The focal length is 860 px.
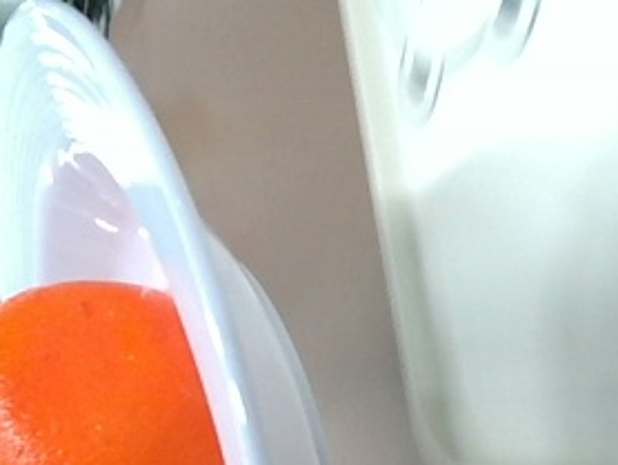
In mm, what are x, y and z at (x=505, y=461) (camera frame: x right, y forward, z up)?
(77, 327, -90)

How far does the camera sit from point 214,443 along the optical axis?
0.555 feet

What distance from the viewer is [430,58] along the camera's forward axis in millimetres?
358

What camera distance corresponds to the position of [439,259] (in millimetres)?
364

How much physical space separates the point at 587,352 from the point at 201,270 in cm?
18.5

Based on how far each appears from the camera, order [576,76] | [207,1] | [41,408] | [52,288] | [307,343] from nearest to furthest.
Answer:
[41,408], [52,288], [576,76], [307,343], [207,1]

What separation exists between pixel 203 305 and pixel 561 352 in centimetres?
19.4

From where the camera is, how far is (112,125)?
0.164 meters

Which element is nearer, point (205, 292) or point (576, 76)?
point (205, 292)

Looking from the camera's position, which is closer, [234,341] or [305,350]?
[234,341]

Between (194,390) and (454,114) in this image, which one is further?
(454,114)

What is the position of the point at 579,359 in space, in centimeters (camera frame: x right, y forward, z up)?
(9.2, 28.5, -4.3)

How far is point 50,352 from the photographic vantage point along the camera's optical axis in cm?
17.2

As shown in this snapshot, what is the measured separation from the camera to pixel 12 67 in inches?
8.28

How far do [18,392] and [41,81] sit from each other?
0.228 ft

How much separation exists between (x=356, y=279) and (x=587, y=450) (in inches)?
7.68

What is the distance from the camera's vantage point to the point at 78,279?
0.785 feet

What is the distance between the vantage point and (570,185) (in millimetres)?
283

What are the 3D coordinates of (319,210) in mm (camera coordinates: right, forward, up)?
(6, 499, 12)

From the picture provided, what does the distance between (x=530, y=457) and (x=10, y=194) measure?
0.666ft

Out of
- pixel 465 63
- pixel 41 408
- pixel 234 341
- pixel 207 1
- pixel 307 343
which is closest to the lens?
pixel 234 341

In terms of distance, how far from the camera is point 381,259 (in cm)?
42.5

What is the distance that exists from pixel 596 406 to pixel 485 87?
12.4 centimetres
